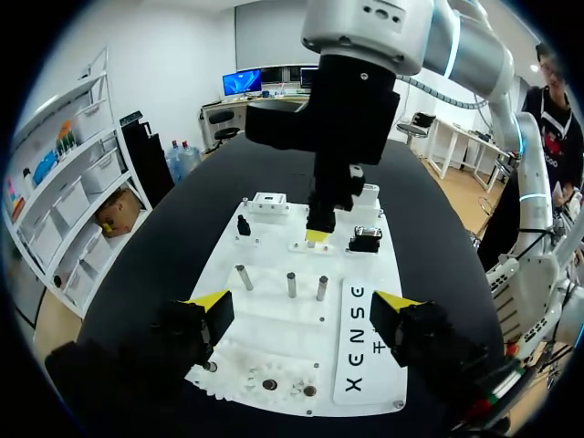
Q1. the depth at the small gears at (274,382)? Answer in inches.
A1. 4.2 in

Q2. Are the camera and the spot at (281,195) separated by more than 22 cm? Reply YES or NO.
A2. YES

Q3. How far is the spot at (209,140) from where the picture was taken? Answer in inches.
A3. 92.8 in

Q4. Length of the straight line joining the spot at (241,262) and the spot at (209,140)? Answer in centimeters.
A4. 274.3 cm

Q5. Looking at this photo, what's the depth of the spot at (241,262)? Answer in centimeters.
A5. 24.0 cm

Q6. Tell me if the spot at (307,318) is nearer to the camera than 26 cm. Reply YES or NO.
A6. YES

